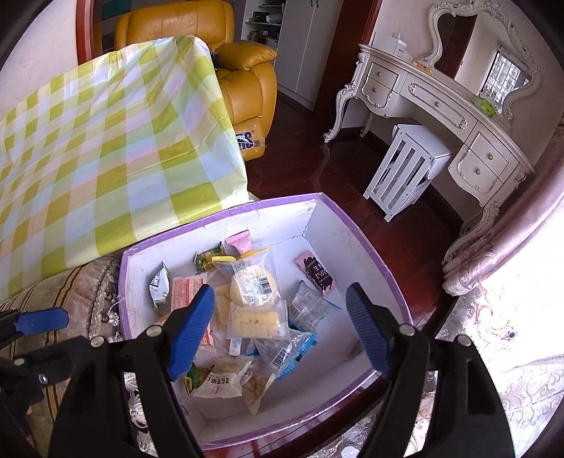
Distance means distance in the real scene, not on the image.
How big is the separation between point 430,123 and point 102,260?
160.9 centimetres

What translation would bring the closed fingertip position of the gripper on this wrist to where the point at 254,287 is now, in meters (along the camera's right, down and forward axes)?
(-0.037, 0.039, 0.159)

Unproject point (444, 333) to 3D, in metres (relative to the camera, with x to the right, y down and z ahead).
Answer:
(0.729, 0.454, 0.689)

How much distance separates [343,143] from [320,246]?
56.89 inches

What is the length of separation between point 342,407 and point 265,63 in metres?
1.635

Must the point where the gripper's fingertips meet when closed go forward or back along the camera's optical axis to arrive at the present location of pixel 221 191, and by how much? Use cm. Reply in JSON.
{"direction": "forward", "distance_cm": 13.3}

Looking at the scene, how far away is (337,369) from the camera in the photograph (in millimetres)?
267

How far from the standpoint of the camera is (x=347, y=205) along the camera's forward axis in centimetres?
115.4

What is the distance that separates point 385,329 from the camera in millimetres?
71

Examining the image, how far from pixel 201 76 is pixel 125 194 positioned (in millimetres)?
221

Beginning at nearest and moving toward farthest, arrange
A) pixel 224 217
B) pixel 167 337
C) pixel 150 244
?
pixel 167 337 → pixel 150 244 → pixel 224 217

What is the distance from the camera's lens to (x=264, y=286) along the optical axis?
11.68 inches

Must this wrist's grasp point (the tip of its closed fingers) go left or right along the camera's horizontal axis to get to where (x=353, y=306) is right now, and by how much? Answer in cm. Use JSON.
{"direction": "right", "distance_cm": 3.5}

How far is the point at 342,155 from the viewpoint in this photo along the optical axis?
4.753ft

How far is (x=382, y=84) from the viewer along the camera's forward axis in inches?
36.54

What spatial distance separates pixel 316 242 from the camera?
385mm

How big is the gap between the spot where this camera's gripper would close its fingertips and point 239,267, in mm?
165

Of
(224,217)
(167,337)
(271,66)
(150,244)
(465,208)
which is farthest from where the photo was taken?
(465,208)

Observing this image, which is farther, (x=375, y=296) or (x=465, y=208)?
(x=465, y=208)

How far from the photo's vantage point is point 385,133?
1.505 m

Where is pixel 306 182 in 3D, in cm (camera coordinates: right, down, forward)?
(14.3, -28.0, 120.5)

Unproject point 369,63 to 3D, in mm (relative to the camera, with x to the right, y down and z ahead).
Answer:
(527, -1002, 922)

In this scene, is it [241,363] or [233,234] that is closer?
[241,363]

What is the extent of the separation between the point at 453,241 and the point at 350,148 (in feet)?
3.415

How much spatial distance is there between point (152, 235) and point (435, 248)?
1.407m

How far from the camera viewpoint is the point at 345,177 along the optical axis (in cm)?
130.2

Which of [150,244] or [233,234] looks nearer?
[150,244]
